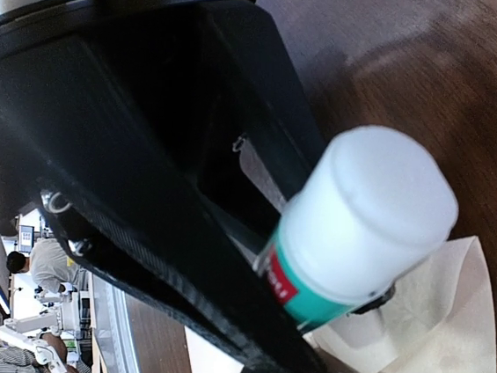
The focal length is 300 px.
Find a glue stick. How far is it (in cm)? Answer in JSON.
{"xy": [375, 208], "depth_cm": 2.8}
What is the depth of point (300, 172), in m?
0.058
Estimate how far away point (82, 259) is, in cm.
6.6
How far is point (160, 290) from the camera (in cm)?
6.4
